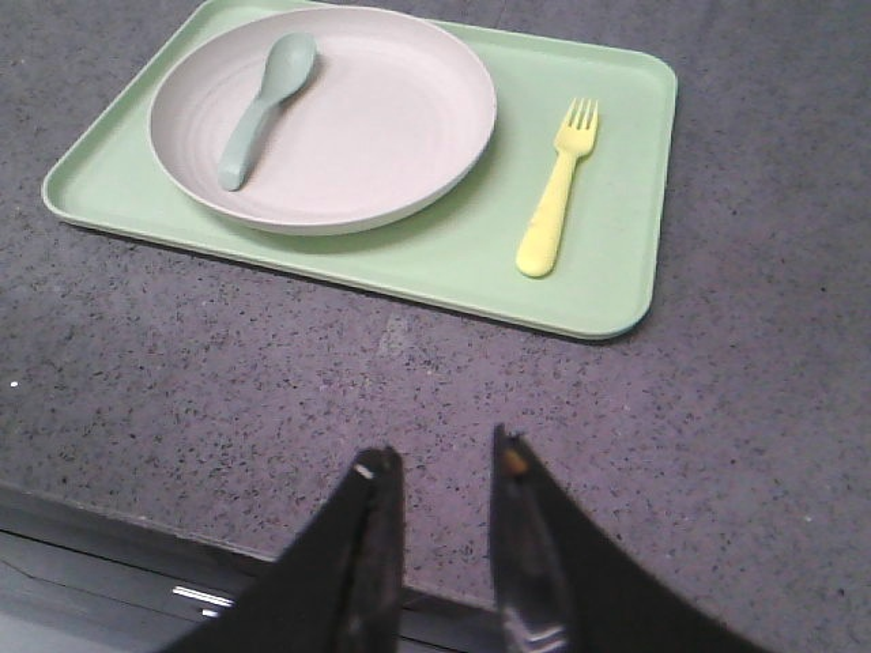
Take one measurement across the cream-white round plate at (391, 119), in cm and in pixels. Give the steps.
Physical size ≈ 21.8 cm
Edges: (150, 121), (494, 121)
Size in pixels = 494 − 150 = 344 px
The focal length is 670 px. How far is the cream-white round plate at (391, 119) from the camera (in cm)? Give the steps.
Distance from the camera = focal length × physical size / size in pixels = 670 × 21.8 / 344 = 42.5 cm
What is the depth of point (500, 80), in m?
0.495
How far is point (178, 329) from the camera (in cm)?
36.6
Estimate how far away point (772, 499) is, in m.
0.309
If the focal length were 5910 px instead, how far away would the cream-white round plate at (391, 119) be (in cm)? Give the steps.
Distance from the camera = focal length × physical size / size in pixels = 5910 × 21.8 / 344 = 374.5 cm
